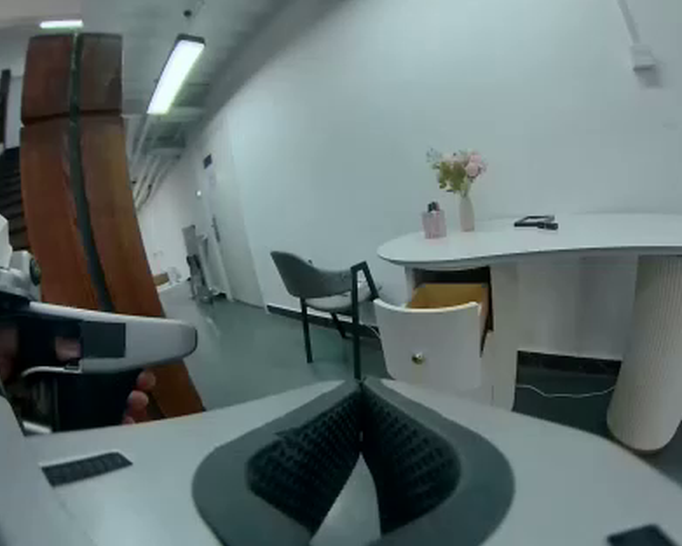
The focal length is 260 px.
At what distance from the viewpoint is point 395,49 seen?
1.138 meters

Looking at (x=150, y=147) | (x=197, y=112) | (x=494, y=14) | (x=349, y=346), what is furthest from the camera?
(x=150, y=147)

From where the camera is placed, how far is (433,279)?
3.004 feet

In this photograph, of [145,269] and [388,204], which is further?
[388,204]

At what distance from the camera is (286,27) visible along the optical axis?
63.20 inches

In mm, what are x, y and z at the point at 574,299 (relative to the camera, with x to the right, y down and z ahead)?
(1026, 143, 922)

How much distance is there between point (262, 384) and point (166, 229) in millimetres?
4720

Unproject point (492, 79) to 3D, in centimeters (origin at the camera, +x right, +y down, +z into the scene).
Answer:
(68.5, -87.0, 89.2)

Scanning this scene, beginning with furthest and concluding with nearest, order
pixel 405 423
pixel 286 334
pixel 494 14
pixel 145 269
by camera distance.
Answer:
pixel 286 334 → pixel 494 14 → pixel 145 269 → pixel 405 423

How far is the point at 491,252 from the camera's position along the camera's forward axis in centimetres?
64.0

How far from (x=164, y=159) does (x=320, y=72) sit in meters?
4.327

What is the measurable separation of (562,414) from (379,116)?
1744mm

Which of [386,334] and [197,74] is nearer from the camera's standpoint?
[386,334]

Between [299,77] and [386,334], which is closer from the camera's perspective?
[386,334]

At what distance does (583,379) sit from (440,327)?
104.9cm

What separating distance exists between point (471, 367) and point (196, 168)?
442.8 centimetres

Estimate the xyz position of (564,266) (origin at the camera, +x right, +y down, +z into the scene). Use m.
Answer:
(0.963, -0.008, 0.922)

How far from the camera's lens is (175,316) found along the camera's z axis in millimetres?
3619

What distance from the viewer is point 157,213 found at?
16.122 feet

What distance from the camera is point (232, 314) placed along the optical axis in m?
3.269

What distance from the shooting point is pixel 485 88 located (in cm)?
92.8

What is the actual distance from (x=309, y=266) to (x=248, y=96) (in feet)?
6.772

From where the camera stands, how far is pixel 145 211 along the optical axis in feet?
16.456
